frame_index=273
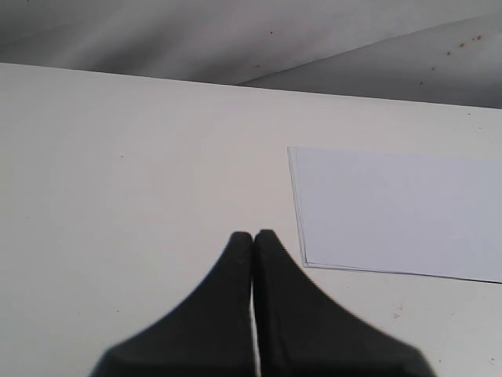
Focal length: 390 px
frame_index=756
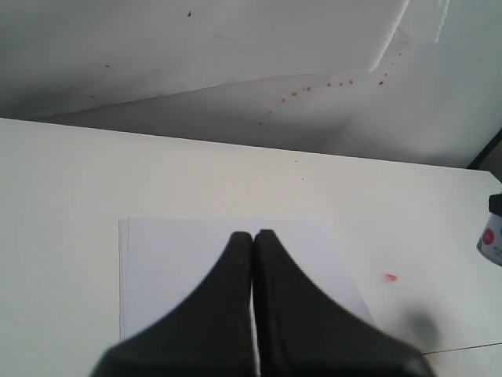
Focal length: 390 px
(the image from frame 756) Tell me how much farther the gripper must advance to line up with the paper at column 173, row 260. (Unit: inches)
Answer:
12 in
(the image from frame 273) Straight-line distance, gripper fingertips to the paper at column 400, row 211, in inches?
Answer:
14 in
